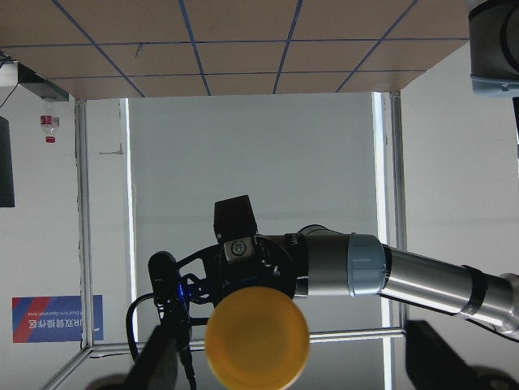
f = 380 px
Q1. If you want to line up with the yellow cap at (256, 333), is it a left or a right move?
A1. left

